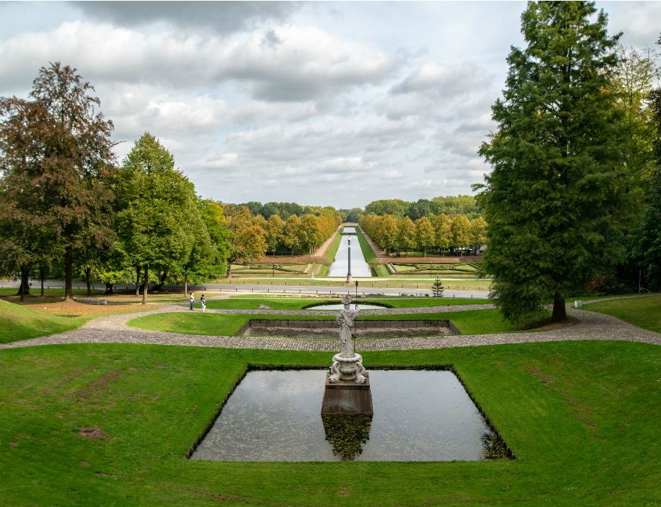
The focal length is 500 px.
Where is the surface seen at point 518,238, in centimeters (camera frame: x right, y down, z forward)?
(941, -75, 2509)

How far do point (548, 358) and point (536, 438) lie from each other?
7187 mm

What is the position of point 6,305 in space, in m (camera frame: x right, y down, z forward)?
(-16.62, 2.65, 25.61)

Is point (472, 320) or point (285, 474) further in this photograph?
point (472, 320)

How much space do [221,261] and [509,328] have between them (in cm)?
3411

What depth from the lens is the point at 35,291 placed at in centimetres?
5381

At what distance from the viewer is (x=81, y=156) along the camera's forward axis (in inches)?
1334

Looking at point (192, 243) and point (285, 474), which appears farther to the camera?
point (192, 243)

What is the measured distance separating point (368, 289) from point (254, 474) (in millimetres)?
44356

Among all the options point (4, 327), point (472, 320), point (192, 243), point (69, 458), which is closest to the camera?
point (69, 458)

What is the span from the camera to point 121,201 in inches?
1430

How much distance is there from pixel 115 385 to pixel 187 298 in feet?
92.6

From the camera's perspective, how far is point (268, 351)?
24.0m

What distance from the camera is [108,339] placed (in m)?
23.8

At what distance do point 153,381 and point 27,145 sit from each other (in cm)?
2222

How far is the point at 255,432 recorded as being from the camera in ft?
50.4

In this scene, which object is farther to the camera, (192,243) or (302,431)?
(192,243)

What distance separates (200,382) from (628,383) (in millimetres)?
15434

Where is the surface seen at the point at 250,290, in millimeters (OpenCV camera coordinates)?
(-8953, 4110, 56188)

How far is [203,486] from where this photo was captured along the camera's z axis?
11664 mm

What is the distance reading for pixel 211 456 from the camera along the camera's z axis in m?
13.9

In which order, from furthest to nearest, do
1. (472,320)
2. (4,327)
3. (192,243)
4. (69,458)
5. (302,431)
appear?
(192,243) → (472,320) → (4,327) → (302,431) → (69,458)

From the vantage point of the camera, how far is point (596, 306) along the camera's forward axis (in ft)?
109
